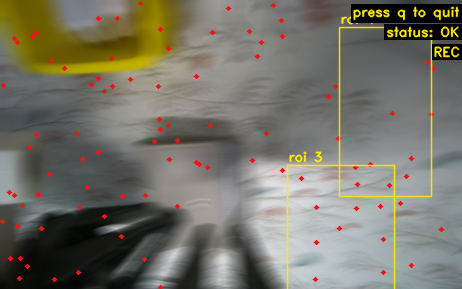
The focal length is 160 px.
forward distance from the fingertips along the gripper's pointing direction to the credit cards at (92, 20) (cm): 3.8
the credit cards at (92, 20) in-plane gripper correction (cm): 6.5 left, 10.2 up
